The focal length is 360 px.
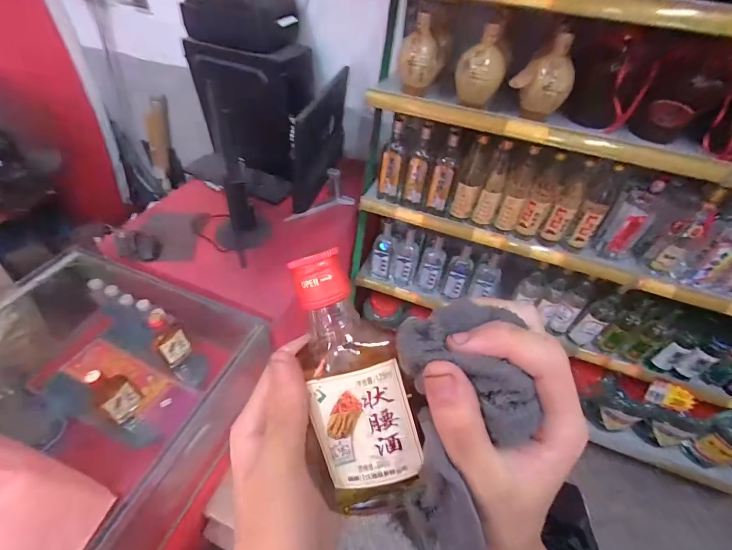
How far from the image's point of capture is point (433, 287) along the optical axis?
132.7cm

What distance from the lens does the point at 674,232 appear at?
931 millimetres

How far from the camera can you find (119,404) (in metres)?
0.686

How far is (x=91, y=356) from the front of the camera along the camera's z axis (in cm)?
93.1

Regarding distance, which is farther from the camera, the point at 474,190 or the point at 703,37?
the point at 474,190

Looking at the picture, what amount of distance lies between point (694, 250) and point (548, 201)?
41.2 centimetres

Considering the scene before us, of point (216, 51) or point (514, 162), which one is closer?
point (514, 162)

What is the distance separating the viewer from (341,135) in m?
1.307

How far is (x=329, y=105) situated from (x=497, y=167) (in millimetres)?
531

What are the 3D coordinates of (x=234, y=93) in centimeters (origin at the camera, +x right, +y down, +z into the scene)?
(-41.9, -57.6, 113.0)

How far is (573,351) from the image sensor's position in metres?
1.306

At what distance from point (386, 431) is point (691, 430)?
1.785m

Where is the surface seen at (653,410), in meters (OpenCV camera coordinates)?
(1.105, 0.519, 1.366)

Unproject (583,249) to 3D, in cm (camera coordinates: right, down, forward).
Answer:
(63.4, -7.4, 103.7)

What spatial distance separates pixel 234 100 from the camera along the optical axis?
3.748 ft

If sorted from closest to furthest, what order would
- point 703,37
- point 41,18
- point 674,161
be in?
point 703,37, point 674,161, point 41,18

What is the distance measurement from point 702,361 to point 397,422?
58.79 inches

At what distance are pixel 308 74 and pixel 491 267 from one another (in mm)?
888

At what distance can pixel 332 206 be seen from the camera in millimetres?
1205

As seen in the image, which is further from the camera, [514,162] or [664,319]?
[664,319]

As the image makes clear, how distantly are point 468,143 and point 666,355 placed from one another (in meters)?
1.000

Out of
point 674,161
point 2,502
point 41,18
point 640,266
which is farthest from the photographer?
point 41,18

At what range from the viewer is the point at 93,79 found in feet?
5.445
